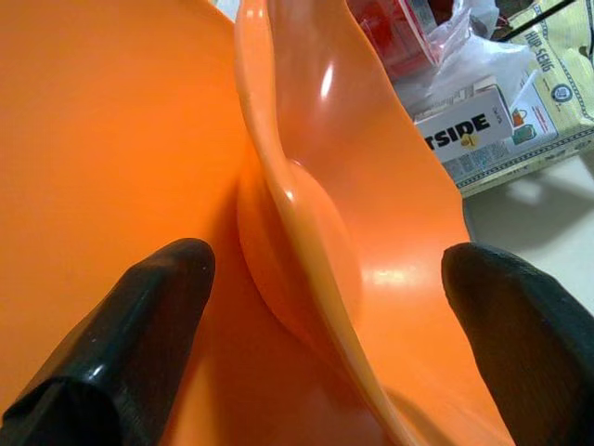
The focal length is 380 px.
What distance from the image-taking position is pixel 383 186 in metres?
0.233

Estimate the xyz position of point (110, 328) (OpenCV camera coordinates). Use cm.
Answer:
(-3.0, 1.7, 6.0)

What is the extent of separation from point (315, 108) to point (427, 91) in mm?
179

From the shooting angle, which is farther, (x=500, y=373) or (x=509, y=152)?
(x=509, y=152)

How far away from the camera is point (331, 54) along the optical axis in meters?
0.183

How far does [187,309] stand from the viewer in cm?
8.4

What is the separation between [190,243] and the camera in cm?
9.6

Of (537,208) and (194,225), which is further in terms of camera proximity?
(537,208)

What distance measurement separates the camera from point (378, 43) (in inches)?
11.51

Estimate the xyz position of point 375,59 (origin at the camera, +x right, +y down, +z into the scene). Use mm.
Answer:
(41, -87, 201)

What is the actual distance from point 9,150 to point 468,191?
437 millimetres

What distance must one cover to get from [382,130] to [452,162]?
0.223 m

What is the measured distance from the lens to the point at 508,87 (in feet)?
1.014

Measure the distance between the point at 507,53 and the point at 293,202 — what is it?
12.15 inches

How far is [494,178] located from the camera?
404 millimetres

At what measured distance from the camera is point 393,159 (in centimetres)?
23.0

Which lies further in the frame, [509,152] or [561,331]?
[509,152]

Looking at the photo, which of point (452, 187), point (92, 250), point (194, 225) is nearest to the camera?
point (92, 250)

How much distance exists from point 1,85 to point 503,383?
0.437ft

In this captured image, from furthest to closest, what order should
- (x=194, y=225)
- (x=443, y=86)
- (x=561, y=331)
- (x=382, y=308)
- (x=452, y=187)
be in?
(x=443, y=86) > (x=452, y=187) > (x=382, y=308) > (x=194, y=225) > (x=561, y=331)

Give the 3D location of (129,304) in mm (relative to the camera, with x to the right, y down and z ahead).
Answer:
(-29, 14, 65)

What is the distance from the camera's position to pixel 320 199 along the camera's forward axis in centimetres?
21.2
